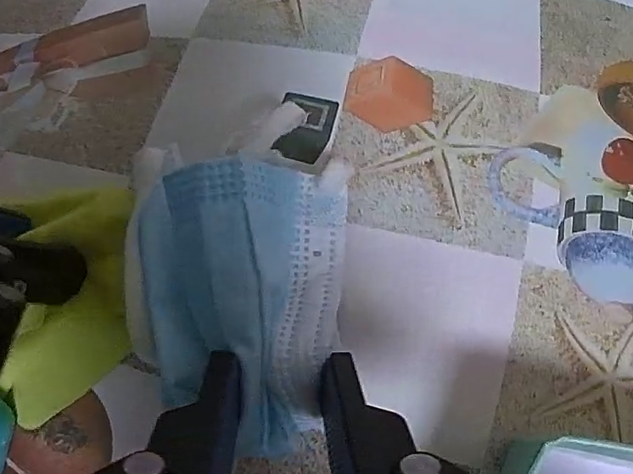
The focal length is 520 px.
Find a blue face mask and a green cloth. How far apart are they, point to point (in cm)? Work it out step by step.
Blue face mask: pixel (238, 242), depth ≈ 12.6 cm
Green cloth: pixel (69, 345), depth ≈ 15.2 cm
Difference across the image ≈ 6.5 cm
Depth difference = 15.2 - 12.6 = 2.6 cm
Straight-line distance = sqrt(difference across the image^2 + depth difference^2) = sqrt(6.5^2 + 2.6^2) = 7.0 cm
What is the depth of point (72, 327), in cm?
15.2
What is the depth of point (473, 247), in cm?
14.6
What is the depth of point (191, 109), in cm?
18.3
